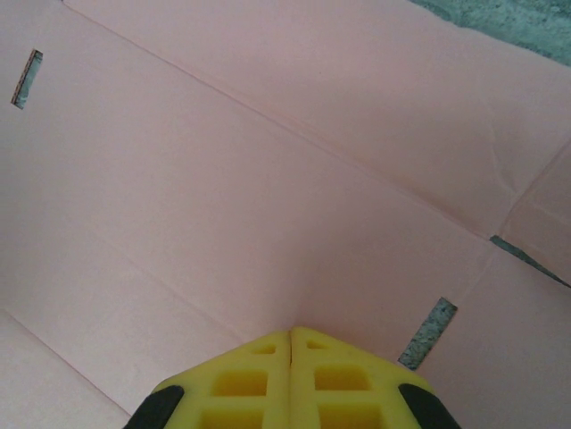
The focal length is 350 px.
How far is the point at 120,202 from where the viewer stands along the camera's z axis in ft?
0.356

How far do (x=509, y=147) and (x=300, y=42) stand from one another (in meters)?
0.059

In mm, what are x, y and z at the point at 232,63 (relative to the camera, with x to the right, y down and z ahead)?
(-15, -43, 98)

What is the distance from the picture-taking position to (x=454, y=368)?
0.285ft

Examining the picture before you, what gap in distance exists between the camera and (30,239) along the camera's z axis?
11.7cm

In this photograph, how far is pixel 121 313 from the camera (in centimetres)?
10.9

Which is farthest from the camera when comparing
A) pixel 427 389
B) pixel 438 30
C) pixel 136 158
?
pixel 136 158

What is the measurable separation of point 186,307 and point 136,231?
0.093ft

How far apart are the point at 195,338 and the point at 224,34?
0.089 metres

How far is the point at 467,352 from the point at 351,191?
49 millimetres

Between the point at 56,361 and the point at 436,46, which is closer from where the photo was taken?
the point at 436,46

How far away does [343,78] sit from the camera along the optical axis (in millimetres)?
91

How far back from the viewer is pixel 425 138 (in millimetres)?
87

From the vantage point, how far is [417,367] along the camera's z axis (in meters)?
0.089

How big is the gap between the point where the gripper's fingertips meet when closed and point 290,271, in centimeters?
2.0

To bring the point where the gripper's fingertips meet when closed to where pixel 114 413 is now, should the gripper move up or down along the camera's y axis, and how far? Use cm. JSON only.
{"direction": "down", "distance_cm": 2.8}

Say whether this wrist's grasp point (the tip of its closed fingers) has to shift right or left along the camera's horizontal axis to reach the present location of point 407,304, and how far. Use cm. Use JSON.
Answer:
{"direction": "right", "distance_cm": 3.0}

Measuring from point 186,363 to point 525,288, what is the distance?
9.4 centimetres

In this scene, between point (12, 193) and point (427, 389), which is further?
point (12, 193)

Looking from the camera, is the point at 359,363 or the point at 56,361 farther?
the point at 56,361

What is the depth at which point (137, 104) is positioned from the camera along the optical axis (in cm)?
10.6

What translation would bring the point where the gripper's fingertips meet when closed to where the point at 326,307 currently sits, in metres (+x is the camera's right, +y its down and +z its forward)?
(0.010, -0.010, 0.001)

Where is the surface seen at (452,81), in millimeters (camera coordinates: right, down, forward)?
(41, -33, 85)

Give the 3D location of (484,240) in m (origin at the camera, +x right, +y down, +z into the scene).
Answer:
(0.048, 0.006, 0.085)

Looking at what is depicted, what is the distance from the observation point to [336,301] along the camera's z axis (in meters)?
0.093

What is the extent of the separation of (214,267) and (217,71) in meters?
0.056

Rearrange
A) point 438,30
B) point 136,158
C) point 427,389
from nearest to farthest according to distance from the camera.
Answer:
point 427,389 → point 438,30 → point 136,158
